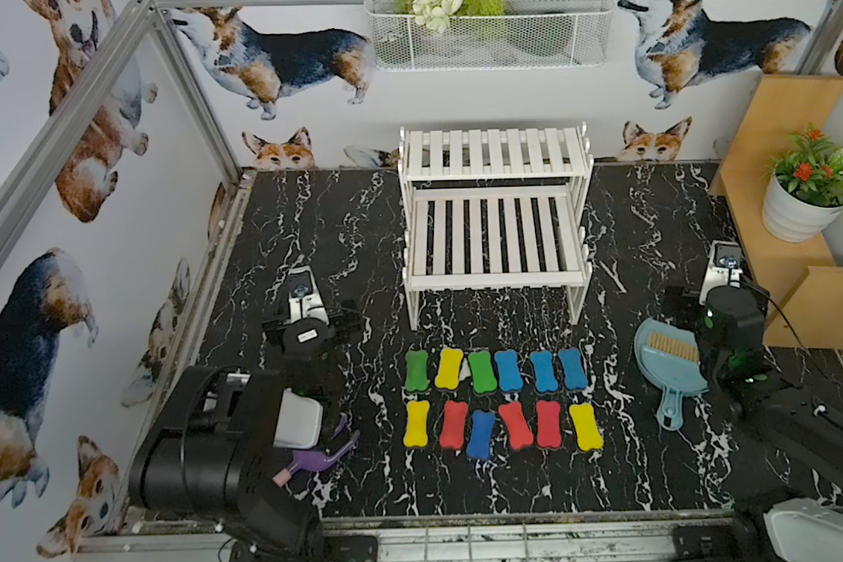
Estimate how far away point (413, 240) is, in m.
0.943
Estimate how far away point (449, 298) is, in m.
1.033
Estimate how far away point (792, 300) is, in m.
0.849
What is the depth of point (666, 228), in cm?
113.8
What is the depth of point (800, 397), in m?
0.609
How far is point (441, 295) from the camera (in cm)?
103.5
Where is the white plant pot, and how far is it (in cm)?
(791, 218), 96.3 cm
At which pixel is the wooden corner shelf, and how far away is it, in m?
(805, 301), 0.852 m
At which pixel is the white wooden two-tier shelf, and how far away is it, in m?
(501, 210), 0.997 m
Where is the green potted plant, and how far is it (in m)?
(810, 167), 0.913 m
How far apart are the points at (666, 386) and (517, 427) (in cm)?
24.7
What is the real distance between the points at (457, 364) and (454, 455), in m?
0.143
